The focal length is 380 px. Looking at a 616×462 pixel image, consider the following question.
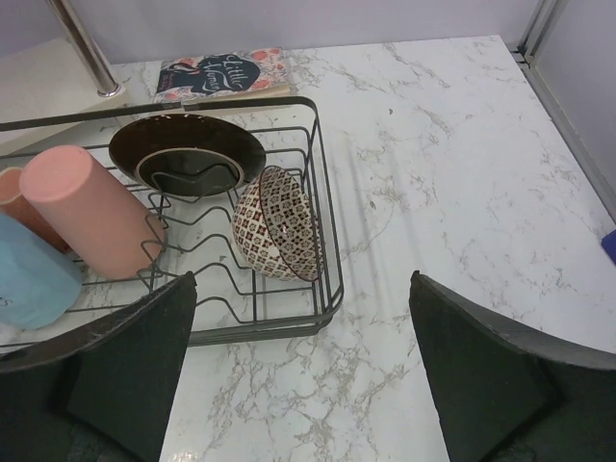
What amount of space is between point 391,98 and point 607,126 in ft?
0.980

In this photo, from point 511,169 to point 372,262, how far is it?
0.763ft

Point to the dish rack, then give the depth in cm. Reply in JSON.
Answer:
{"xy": [97, 115], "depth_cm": 40.3}

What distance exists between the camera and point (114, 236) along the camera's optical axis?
35.1 centimetres

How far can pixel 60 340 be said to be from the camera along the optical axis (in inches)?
3.41

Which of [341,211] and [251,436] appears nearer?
[251,436]

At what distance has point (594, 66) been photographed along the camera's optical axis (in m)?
0.531

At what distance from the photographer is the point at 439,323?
116 millimetres

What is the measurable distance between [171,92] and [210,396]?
42.6cm

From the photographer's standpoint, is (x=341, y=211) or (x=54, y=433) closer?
(x=54, y=433)

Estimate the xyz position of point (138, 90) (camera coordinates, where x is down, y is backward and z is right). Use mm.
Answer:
(-228, -604, -272)

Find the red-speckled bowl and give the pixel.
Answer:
(277, 236)

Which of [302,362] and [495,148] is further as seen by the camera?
[495,148]

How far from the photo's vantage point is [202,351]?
1.235 feet

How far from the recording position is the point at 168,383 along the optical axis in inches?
4.76

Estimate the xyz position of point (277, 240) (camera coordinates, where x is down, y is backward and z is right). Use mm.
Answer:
(9, -409, -31)

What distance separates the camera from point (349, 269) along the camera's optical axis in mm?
418

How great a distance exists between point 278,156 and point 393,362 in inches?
11.81

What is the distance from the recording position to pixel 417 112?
55.0cm
